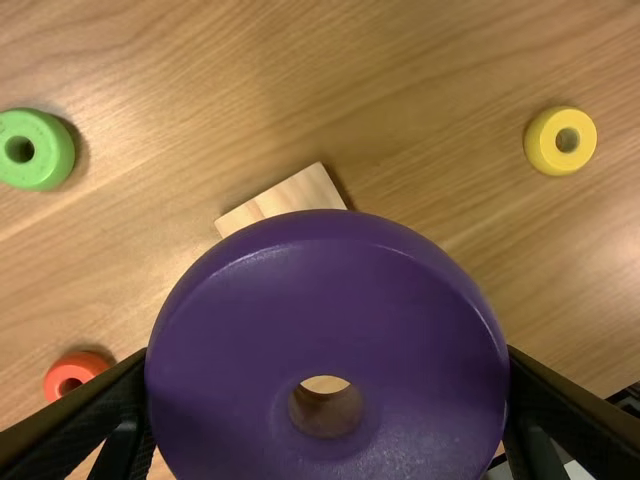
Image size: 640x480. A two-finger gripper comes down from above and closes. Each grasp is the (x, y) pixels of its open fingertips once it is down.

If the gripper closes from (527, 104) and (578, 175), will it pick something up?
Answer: Yes

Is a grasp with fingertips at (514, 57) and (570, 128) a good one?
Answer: No

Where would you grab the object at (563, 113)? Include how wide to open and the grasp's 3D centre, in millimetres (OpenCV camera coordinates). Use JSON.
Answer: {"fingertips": [[548, 94], [555, 188]], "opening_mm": 70, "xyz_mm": [171, -71, 289]}

